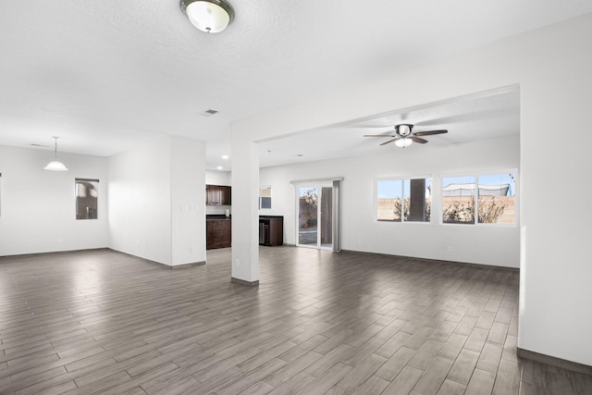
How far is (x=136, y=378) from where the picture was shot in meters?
2.23

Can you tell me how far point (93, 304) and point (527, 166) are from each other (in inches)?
202

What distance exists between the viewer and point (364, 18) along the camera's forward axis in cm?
234

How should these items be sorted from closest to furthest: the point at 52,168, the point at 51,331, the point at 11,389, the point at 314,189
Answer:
the point at 11,389 < the point at 51,331 < the point at 52,168 < the point at 314,189

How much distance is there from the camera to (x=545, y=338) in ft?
8.00

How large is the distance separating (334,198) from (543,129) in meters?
6.37

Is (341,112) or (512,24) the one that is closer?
(512,24)

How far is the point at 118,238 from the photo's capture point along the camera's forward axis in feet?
26.5

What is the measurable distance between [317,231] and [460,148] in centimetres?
457

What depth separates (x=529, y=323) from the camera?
2.51 meters

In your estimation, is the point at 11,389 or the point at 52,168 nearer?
the point at 11,389

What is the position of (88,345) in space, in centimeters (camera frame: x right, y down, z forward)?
(-193, 138, 277)

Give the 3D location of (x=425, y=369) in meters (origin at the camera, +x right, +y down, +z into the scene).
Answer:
(1.03, 1.37, 2.38)

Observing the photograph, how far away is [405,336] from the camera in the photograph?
2.98 m

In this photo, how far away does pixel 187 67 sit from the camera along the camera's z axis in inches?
124

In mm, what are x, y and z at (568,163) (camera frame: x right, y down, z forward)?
(2171, -273, 2377)

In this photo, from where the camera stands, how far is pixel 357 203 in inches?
331

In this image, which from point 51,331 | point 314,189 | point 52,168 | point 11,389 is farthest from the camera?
point 314,189

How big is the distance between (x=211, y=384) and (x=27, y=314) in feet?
9.76

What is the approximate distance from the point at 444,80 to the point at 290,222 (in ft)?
24.7

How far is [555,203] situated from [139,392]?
3.47 metres

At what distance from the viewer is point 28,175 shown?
751cm

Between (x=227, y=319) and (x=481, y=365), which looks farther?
(x=227, y=319)
